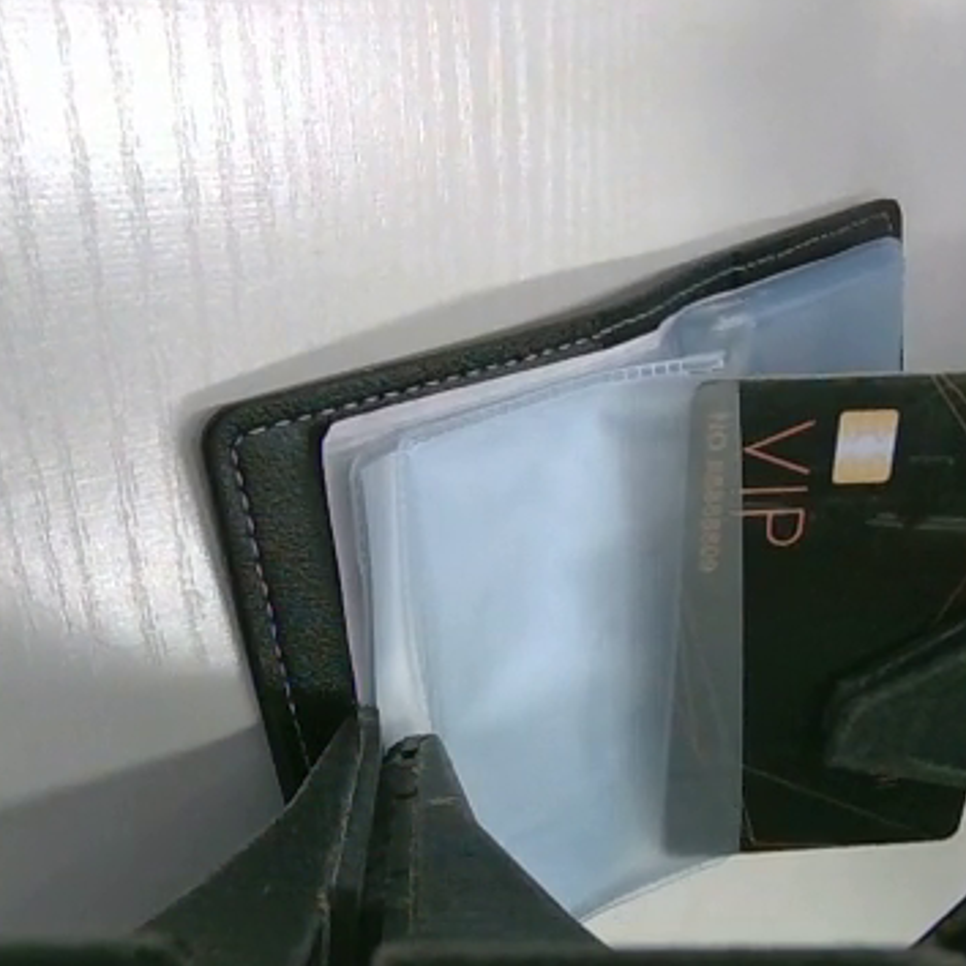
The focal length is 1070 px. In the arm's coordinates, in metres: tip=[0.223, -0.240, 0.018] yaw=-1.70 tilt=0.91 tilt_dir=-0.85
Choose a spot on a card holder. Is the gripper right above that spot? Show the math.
Card holder: at (266, 440)
Where the gripper would land: (368, 744)
Gap right in the picture ≈ -0.018 m
Gap up in the picture ≈ 0.045 m
Picture right, in the arm's axes = (cos(yaw), sin(yaw)) = (cos(-1.70), sin(-1.70)) = (-0.129, -0.992)
Picture up, in the arm's axes = (-sin(yaw), cos(yaw)) = (0.992, -0.129)
Move = gap right × picture right + gap up × picture up = -0.018 × (-0.129, -0.992) + 0.045 × (0.992, -0.129) = (0.047, 0.012) m
Target = tip + move = (0.223, -0.240) + (0.047, 0.012) = (0.270, -0.228) m
Distance to move = √(0.047² + 0.012²) = 0.049 m
Lined up (within 0.02 m)? 0.049 ≥ 0.02, so no
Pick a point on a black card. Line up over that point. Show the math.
Black card: at (860, 503)
Where the gripper would land: (368, 744)
Gap right in the picture ≈ 0.066 m
Gap up in the picture ≈ 0.033 m
Picture right, in the arm's axes = (cos(yaw), sin(yaw)) = (cos(-1.70), sin(-1.70)) = (-0.129, -0.992)
Picture up, in the arm's axes = (-sin(yaw), cos(yaw)) = (0.992, -0.129)
Move = gap right × picture right + gap up × picture up = 0.066 × (-0.129, -0.992) + 0.033 × (0.992, -0.129) = (0.024, -0.070) m
Target = tip + move = (0.223, -0.240) + (0.024, -0.070) = (0.247, -0.310) m
Distance to move = √(0.024² + (-0.070)²) = 0.074 m
Lined up before the move (within 0.02 m)? 0.074 ≥ 0.02, so no
